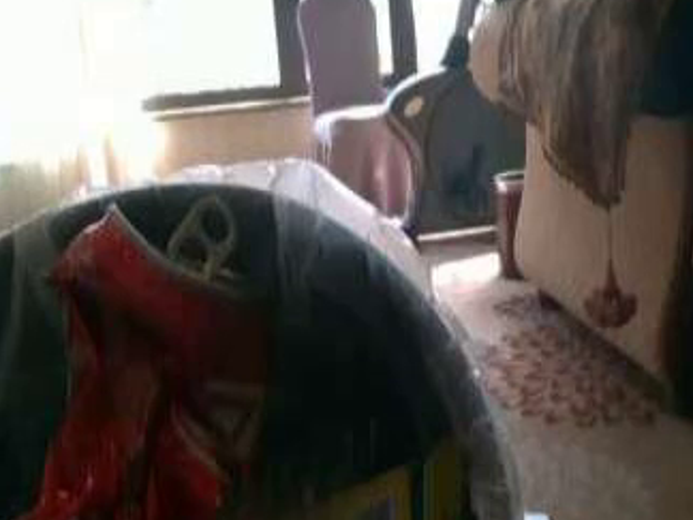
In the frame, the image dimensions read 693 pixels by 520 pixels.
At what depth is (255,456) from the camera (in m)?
0.250

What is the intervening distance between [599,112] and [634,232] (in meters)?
0.223

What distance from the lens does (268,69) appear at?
375.9 cm

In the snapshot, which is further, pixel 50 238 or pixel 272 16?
pixel 272 16

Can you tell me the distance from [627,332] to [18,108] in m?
2.931

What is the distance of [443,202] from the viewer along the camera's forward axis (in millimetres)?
2933

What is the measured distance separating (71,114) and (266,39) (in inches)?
37.60

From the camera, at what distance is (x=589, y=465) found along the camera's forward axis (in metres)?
1.204

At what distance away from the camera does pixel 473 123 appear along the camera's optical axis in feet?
9.551

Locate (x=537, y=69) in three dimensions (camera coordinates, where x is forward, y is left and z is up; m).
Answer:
(1.493, -0.420, 0.313)

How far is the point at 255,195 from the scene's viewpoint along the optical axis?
0.876ft

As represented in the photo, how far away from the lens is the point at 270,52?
375.0 cm

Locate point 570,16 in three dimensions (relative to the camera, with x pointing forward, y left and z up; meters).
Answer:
(1.315, -0.433, 0.355)

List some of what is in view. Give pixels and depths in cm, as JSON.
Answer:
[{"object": "crumpled red wrapper", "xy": [135, 424], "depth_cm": 24.0}]

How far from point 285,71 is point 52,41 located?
1052 mm

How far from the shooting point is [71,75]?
3.423 m

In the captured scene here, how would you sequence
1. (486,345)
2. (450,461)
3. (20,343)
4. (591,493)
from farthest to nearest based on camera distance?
(486,345)
(591,493)
(20,343)
(450,461)

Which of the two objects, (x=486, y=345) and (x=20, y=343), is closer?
(x=20, y=343)
